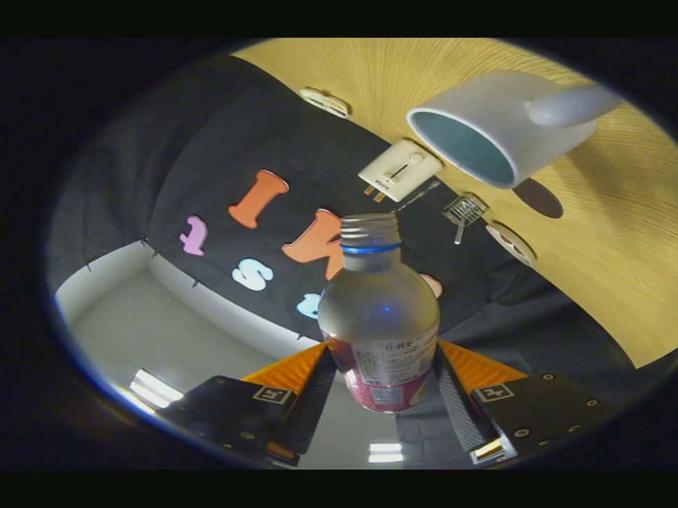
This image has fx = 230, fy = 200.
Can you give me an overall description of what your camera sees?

My gripper is around a clear, uncapped bottle with a printed label. Beyond it, colourful letter shapes lie on a dark cloth, and a pale mug and a few small items are near or on a light wooden surface. Some bright lights and a pale surface show along the lower part of the view.

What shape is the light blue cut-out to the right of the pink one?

The letter S

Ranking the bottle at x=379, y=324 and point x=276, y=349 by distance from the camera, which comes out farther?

point x=276, y=349

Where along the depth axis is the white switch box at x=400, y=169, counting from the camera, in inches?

18.3 in

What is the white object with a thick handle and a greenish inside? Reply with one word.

Mug

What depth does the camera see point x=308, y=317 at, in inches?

47.0 in

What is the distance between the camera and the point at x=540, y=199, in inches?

9.5 in

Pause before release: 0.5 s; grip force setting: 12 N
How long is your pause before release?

My pause before release is 0.5 s.

